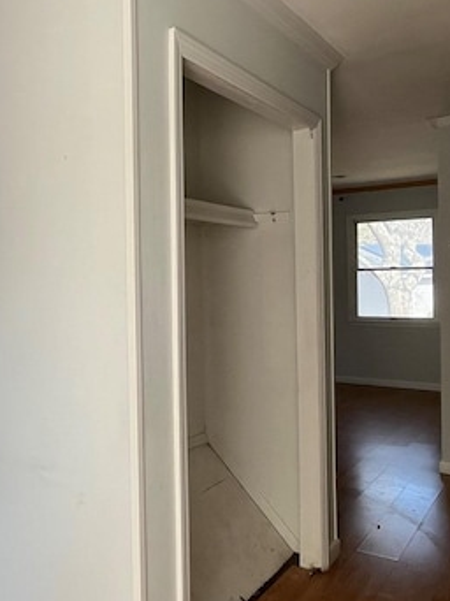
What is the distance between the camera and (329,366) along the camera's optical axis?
11.1 feet

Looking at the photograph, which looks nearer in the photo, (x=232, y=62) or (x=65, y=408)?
(x=65, y=408)

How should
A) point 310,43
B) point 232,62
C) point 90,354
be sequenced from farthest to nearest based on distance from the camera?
point 310,43 > point 232,62 > point 90,354

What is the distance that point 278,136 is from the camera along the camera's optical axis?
3.22 m

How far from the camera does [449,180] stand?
15.7ft

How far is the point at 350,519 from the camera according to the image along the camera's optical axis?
13.1 ft

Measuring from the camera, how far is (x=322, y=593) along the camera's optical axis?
3043 millimetres

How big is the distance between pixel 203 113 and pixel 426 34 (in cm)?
104

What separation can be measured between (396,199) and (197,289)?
5233 millimetres

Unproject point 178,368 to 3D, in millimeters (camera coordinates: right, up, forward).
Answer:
(-151, -198, 2014)

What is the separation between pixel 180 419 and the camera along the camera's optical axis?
6.63 ft

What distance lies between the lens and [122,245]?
1.82 m

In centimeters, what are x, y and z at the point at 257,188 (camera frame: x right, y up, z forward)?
(13, 54, 327)

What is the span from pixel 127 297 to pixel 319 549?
1920 mm

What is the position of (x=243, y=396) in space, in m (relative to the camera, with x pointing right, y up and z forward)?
(0.06, -0.47, 3.39)

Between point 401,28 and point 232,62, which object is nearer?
point 232,62

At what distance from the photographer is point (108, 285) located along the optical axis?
1.85 meters

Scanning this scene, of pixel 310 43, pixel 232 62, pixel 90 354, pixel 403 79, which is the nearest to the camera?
pixel 90 354

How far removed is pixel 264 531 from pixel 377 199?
5722 mm

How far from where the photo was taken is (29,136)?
1.97 metres

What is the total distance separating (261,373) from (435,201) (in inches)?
205

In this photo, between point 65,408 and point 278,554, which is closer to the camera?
point 65,408

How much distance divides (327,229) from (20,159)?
1.68 metres
